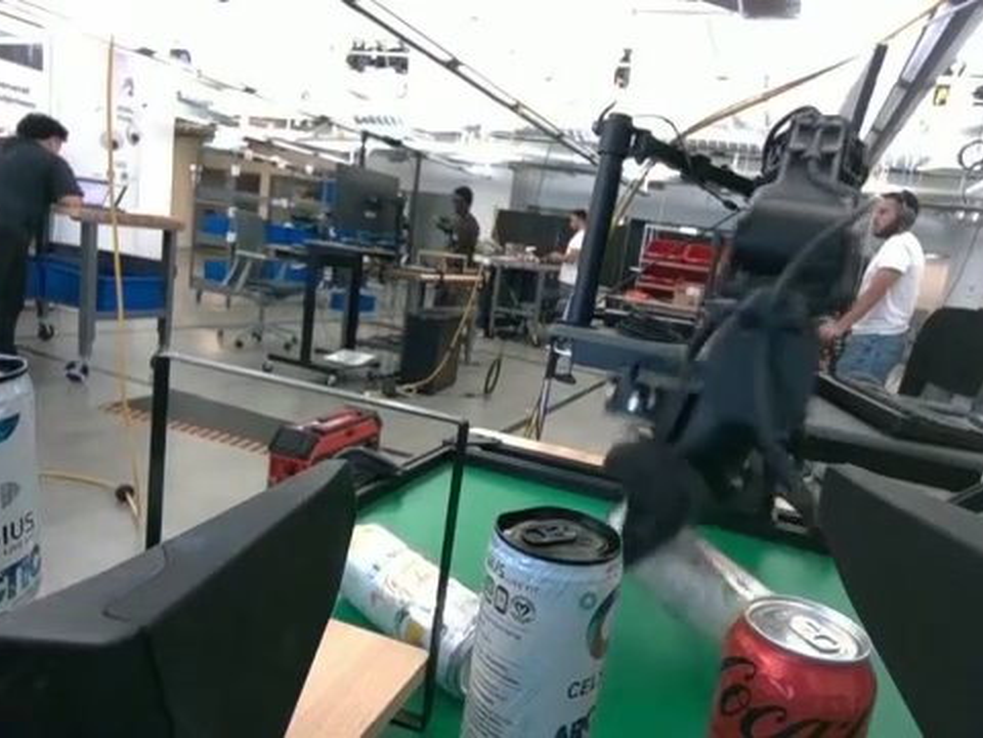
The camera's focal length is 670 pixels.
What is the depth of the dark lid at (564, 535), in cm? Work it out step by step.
Real size ≈ 5.2 cm
Edge pixels: (495, 529), (620, 540)
Size in pixels = √((620 - 495)² + (540 - 529)²) = 125 px
Depth = focal length × real size / size in pixels = 670 × 5.2 / 125 = 27.9 cm
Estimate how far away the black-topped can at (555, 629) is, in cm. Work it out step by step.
Real size ≈ 5.2 cm
Edge pixels: (479, 617), (606, 638)
Size in pixels = √((606 - 479)² + (638 - 617)²) = 129 px
Depth = focal length × real size / size in pixels = 670 × 5.2 / 129 = 27.0 cm
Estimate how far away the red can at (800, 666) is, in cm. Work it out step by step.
Real size ≈ 6.2 cm
Edge pixels: (721, 666), (871, 666)
Size in pixels = 871 - 721 = 150 px
Depth = focal length × real size / size in pixels = 670 × 6.2 / 150 = 27.7 cm
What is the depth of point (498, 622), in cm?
26.3
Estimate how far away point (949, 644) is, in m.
0.080
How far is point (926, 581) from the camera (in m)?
0.083
